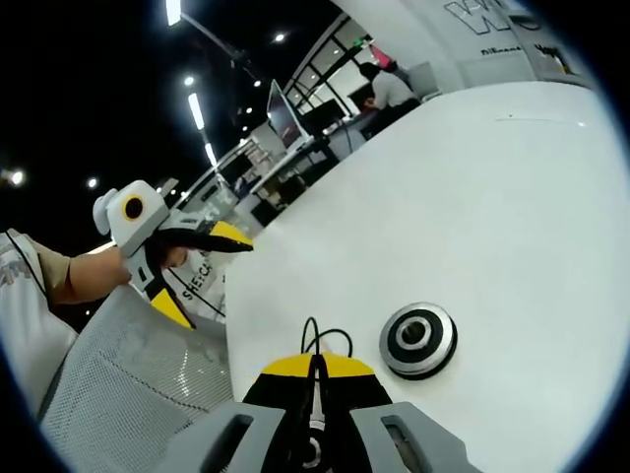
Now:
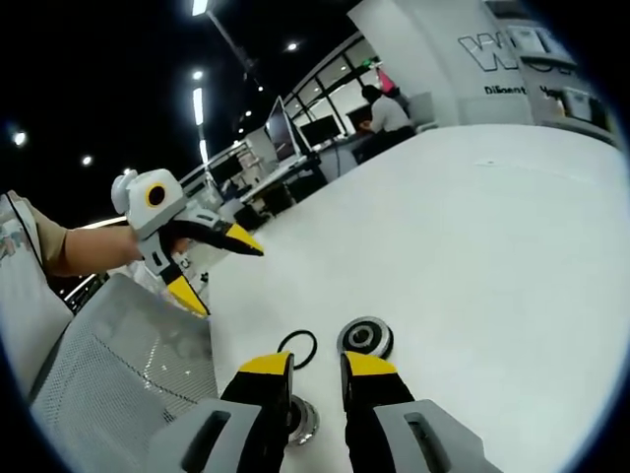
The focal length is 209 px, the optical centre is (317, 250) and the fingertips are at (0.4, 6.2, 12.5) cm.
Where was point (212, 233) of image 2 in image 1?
[196, 235]
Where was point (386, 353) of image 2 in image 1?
[449, 354]
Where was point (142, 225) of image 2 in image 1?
[125, 241]
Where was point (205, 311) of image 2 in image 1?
[189, 324]
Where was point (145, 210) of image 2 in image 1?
[125, 225]
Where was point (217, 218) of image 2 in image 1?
[201, 218]
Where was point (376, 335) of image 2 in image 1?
[435, 330]
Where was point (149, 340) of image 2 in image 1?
[159, 354]
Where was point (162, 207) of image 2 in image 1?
[143, 219]
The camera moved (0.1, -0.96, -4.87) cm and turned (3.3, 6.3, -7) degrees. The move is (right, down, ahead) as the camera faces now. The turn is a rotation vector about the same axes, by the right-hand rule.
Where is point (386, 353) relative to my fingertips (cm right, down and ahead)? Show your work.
Match in image 1: (449, 354)
Lens distortion: too large to triangulate
Estimated depth: about 13.3 cm
Right of the camera: about 5.0 cm
Down from the camera: about 7.5 cm
Offset = (right, down, depth) - fingertips = (5.0, 7.5, 13.3) - (0.4, 6.2, 12.5) = (4.6, 1.3, 0.8) cm
Between the fingers? maybe
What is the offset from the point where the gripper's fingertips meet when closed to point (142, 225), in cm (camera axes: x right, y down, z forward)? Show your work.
Match in image 1: (125, 241)
Lens distortion: too large to triangulate
Estimated depth: about 17.0 cm
Right of the camera: about -19.4 cm
Down from the camera: about -2.9 cm
Offset = (right, down, depth) - fingertips = (-19.4, -2.9, 17.0) - (0.4, 6.2, 12.5) = (-19.8, -9.1, 4.5) cm
Between the fingers? no
